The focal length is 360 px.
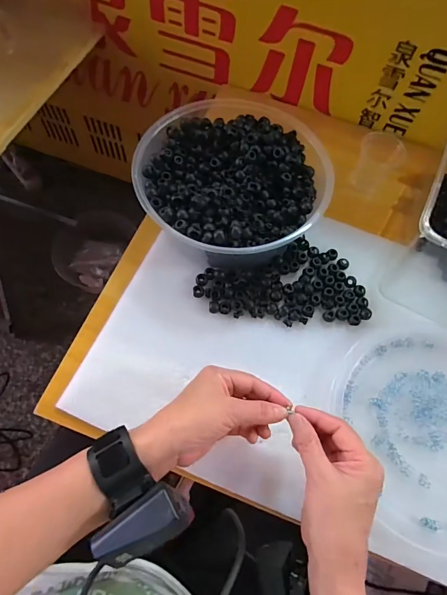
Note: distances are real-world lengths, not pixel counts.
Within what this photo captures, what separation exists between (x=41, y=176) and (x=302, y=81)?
108.9 cm

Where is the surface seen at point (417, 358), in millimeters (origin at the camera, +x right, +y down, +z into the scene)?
(248, 78, 459)

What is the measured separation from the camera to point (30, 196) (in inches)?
52.73

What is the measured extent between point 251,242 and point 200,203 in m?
0.076

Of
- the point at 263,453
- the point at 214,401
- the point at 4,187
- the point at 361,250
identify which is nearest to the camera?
the point at 214,401

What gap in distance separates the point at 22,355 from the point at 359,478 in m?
1.033

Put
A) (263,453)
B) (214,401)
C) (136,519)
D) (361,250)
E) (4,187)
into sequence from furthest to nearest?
(4,187), (361,250), (263,453), (214,401), (136,519)

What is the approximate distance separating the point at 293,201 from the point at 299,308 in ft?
0.485

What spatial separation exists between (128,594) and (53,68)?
748 millimetres

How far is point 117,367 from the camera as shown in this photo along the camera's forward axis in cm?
43.8

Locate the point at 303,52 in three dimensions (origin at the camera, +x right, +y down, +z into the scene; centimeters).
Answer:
(12.9, -39.7, 58.0)

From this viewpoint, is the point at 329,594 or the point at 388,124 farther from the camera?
the point at 388,124

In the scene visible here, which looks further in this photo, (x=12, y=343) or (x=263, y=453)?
(x=12, y=343)

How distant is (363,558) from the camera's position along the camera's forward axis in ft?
0.951

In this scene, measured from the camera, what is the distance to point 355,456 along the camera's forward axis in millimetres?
326

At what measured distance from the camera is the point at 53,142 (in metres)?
1.214

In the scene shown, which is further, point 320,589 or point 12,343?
point 12,343

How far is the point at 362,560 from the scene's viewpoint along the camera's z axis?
288mm

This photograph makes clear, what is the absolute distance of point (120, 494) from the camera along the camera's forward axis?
0.969 feet

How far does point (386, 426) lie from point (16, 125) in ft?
2.238

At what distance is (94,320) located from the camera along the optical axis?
1.557 feet

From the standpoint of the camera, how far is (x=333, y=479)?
0.311 meters

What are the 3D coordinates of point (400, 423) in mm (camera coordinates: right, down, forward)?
(210, 149, 426)
